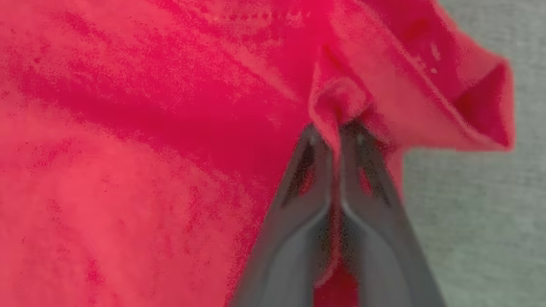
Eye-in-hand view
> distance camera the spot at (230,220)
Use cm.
13.1 cm
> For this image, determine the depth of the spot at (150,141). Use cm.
13.6 cm
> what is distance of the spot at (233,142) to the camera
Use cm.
13.3 cm
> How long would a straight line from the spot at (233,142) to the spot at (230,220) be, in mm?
21 mm
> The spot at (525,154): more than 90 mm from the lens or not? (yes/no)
yes
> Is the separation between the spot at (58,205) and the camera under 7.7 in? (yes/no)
yes
